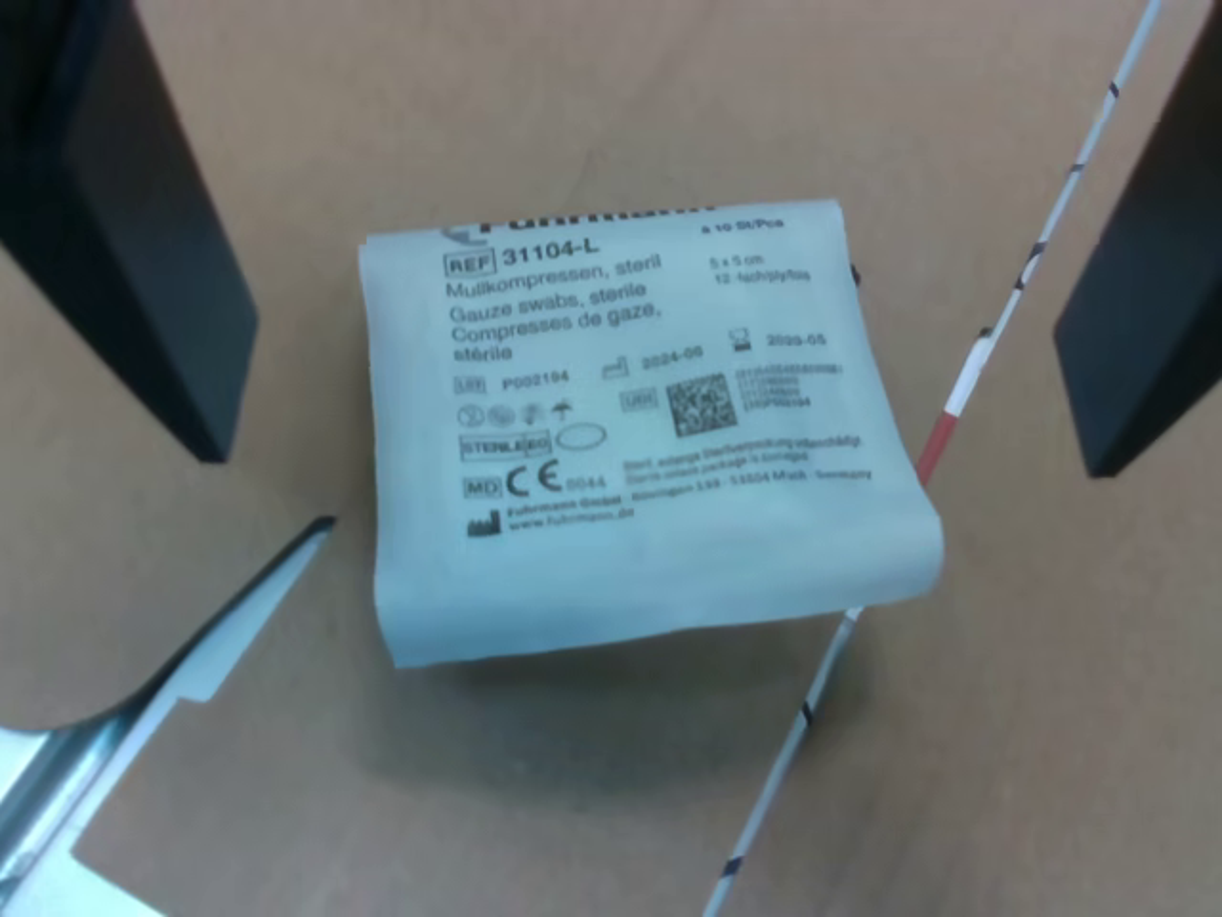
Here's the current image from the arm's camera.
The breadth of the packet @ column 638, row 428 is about 6.9 centimetres.
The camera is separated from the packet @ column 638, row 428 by 15.7 centimetres.
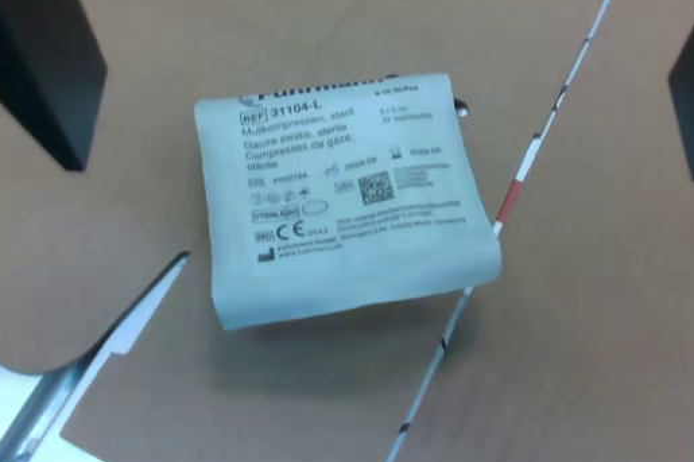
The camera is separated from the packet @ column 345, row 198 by 21.3 centimetres.
